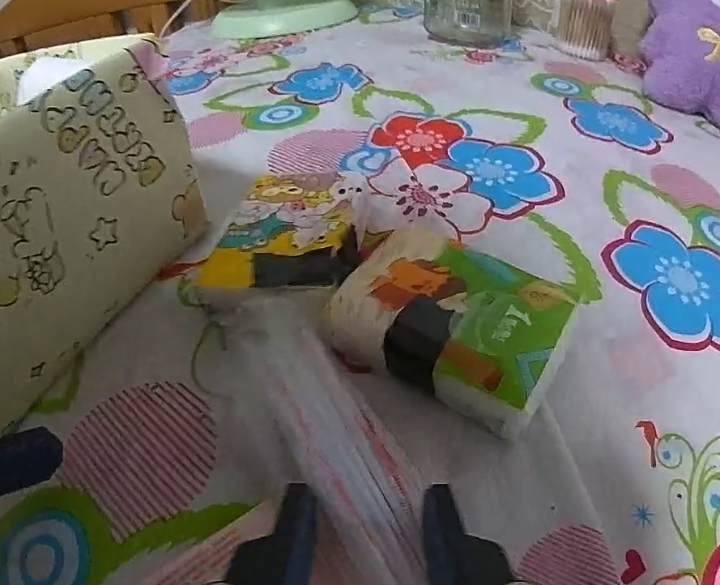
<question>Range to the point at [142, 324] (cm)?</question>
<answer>19.0 centimeters.</answer>
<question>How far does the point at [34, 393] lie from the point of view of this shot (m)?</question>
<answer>0.160 meters.</answer>
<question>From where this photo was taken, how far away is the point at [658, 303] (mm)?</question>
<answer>188 millimeters.</answer>
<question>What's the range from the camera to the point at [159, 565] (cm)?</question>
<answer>12.0 centimeters.</answer>
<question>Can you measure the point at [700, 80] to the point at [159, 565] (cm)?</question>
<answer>47.9 centimeters.</answer>
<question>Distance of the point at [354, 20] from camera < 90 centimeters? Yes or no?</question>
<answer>Yes.</answer>
